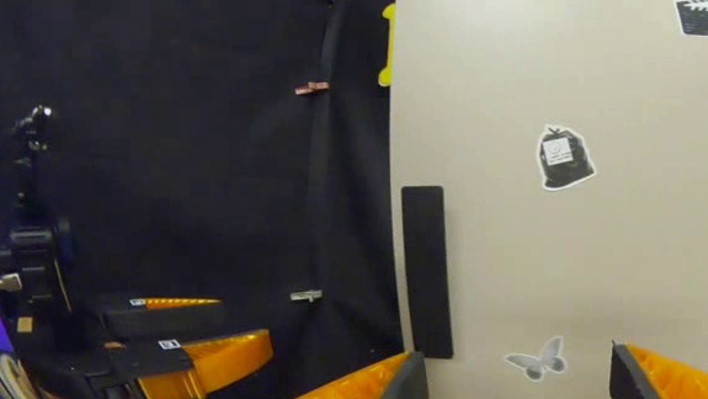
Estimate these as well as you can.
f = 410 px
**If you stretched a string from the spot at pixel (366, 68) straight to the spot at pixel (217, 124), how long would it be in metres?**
0.446

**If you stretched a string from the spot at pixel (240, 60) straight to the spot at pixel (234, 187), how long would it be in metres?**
0.394

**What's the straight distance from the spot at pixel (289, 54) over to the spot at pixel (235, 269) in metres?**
0.696

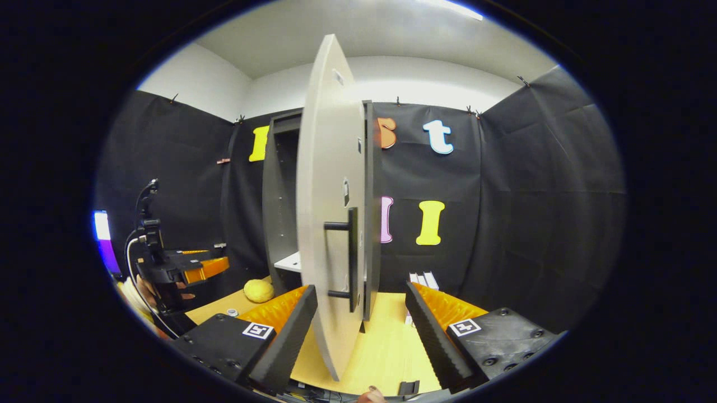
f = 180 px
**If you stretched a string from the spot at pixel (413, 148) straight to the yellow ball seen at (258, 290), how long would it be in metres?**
1.088

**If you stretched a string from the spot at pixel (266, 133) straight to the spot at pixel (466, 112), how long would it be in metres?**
1.331

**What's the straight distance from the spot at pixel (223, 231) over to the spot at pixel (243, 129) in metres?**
0.867

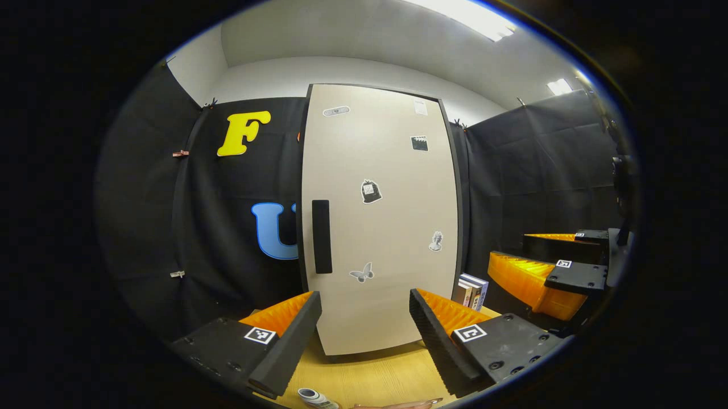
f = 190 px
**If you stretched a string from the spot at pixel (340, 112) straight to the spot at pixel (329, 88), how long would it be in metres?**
0.109

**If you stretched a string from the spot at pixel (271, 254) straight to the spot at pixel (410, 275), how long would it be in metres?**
0.712

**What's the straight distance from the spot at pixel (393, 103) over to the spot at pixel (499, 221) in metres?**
1.229

